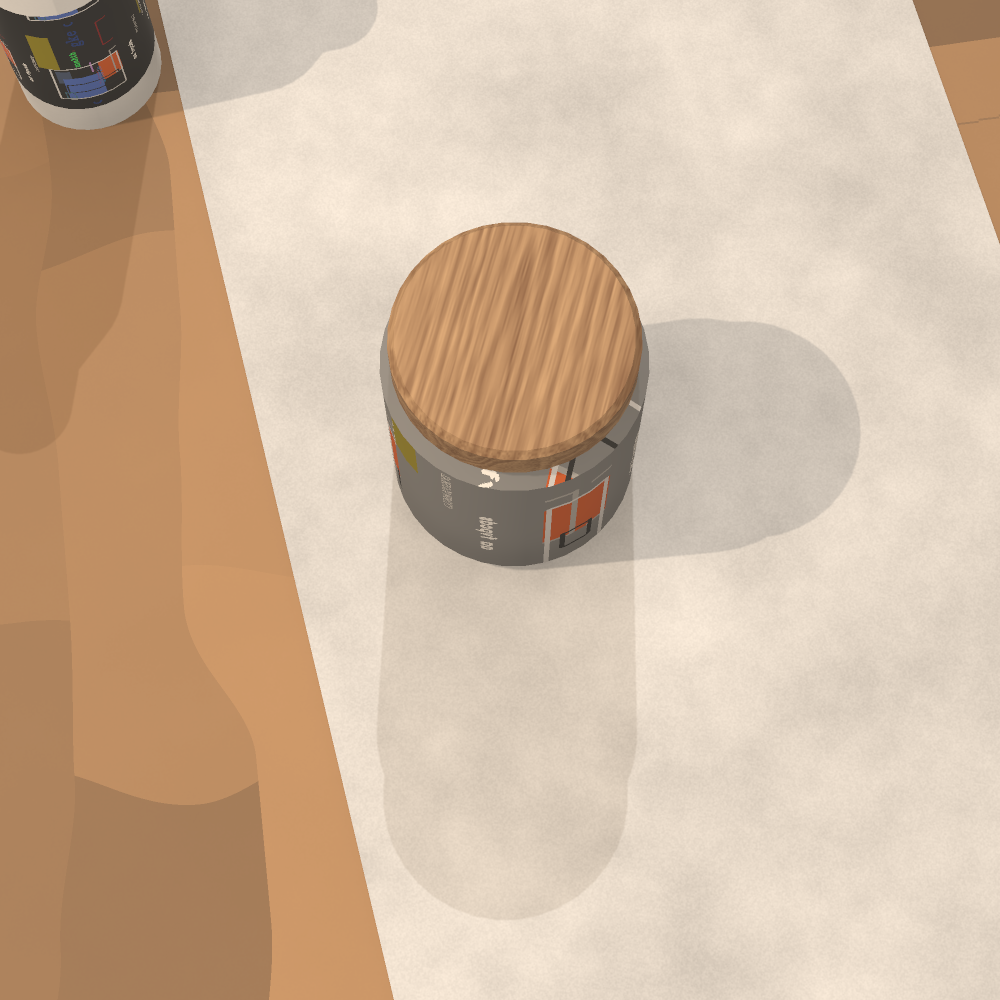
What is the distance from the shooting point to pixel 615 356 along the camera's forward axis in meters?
0.581

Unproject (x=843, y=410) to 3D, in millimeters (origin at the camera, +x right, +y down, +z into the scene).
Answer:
(112, -29, 687)

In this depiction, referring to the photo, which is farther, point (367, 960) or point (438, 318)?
point (367, 960)

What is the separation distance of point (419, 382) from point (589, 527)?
0.322ft

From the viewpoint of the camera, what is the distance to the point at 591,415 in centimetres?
57.5

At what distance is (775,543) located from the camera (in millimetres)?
674

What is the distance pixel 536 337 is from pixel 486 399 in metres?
0.023

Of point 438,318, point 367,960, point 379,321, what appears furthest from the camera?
point 379,321

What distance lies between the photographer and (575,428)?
0.574 m

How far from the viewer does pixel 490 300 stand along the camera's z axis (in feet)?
1.921

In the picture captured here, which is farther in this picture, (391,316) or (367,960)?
(367,960)

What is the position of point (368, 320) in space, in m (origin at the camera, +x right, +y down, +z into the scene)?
(-0.044, -0.059, 0.697)

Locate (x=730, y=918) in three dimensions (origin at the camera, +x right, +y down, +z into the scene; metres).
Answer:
(0.070, 0.127, 0.638)

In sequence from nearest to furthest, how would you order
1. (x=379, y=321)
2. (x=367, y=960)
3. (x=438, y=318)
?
1. (x=438, y=318)
2. (x=367, y=960)
3. (x=379, y=321)

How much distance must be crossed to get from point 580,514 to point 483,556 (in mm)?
43

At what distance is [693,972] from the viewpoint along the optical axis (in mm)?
634

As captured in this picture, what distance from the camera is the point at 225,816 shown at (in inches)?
25.53

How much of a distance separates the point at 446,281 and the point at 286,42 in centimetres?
18.1

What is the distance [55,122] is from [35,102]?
10mm

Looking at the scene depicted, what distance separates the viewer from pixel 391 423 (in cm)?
60.6

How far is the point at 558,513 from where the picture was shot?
61.9 centimetres

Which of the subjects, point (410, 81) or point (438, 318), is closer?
point (438, 318)

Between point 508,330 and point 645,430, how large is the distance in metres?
0.114
